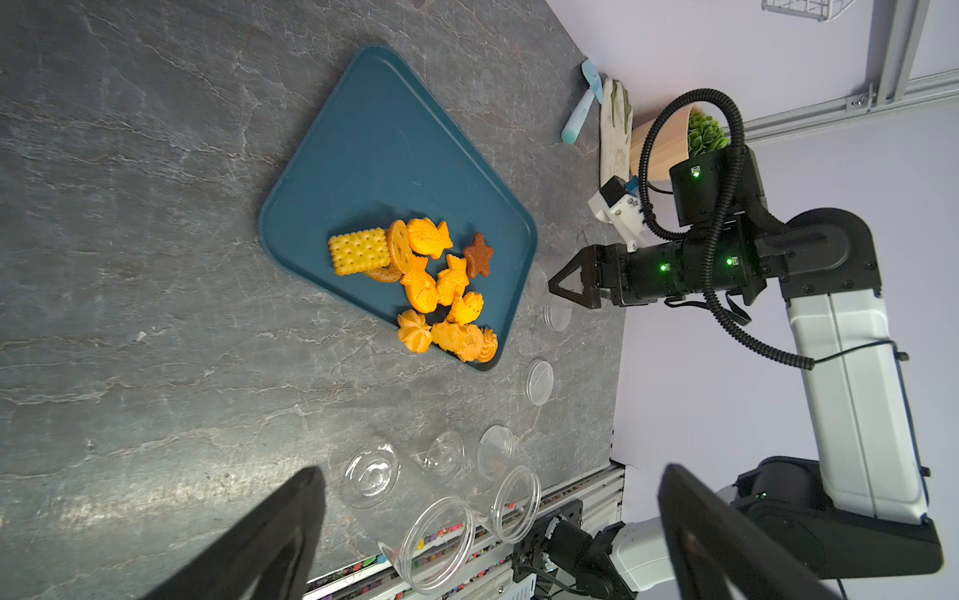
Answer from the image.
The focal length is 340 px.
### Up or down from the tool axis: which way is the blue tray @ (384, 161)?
Up

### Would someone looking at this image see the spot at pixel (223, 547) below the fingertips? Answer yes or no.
Yes

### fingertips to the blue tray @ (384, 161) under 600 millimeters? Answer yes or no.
Yes

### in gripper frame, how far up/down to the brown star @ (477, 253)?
Down by 49 millimeters

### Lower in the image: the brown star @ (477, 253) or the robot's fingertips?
The robot's fingertips

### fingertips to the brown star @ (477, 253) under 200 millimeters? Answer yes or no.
No

